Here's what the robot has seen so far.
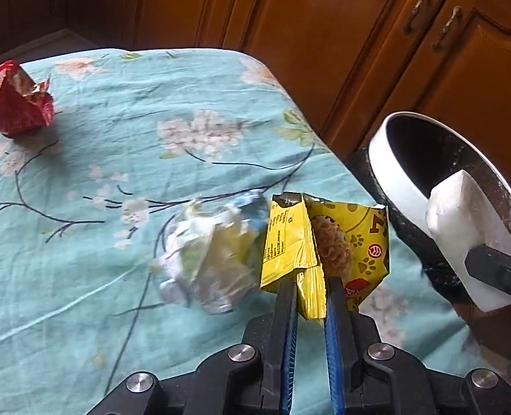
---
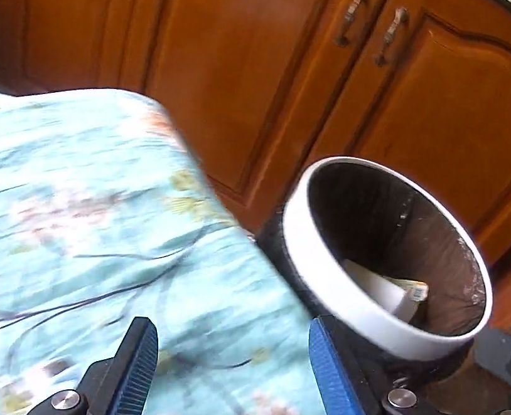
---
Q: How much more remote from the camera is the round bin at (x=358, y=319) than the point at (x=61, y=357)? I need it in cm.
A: 6.4 centimeters
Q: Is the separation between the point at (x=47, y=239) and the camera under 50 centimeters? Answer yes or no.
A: yes
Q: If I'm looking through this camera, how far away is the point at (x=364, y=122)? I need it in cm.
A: 67.5 centimeters
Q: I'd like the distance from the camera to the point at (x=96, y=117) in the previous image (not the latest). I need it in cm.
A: 27.2 centimeters
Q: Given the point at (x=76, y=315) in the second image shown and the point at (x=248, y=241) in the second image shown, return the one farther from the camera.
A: the point at (x=248, y=241) in the second image shown
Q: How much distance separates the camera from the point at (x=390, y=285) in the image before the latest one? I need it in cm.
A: 23.0 centimeters
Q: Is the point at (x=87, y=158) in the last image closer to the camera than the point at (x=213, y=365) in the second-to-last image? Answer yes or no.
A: no
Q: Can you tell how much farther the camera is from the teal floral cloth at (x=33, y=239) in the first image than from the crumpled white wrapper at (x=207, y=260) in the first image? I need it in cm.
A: 3.7 centimeters
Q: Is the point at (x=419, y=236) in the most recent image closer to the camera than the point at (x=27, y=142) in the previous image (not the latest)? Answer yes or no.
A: no
